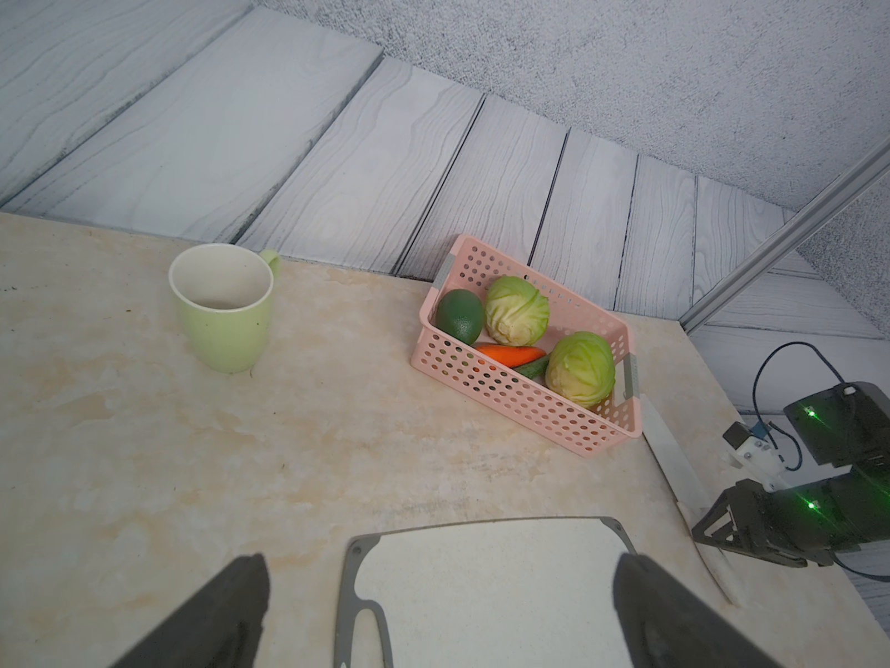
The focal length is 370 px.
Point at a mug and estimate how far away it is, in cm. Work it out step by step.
Location: (223, 276)
Endpoints: (208, 365), (227, 244)
Size in pixels = √((227 - 208)² + (365 - 244)²) = 122 px
Actual size ≈ 11.1 cm
Depth = focal length · actual size / size in pixels = 370 · 11.1 / 122 = 33.7 cm
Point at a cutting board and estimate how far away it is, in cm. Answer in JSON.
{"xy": [479, 592], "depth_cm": 34.5}
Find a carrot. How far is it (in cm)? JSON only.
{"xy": [515, 355], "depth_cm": 51.0}
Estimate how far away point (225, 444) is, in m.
0.342
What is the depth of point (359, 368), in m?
0.441
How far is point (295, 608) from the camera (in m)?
0.293
